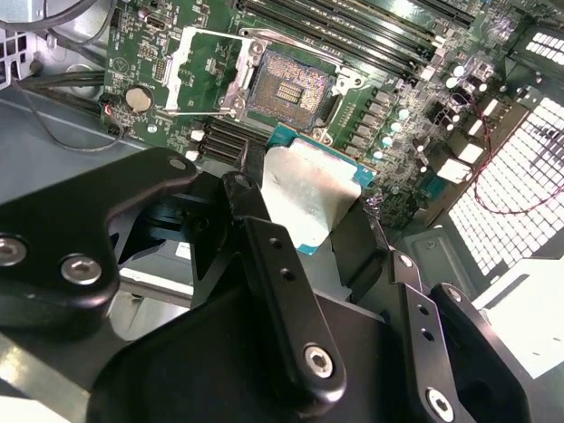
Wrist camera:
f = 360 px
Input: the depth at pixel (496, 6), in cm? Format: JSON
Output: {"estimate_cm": 24.7}
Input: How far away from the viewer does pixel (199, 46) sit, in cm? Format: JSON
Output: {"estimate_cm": 27.1}
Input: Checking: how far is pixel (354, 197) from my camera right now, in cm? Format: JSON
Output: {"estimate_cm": 14.5}
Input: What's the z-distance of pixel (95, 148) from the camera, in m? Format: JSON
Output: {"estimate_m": 0.284}
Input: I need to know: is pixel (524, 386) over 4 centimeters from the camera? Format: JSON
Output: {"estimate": true}
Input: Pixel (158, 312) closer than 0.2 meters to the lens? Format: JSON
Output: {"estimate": false}
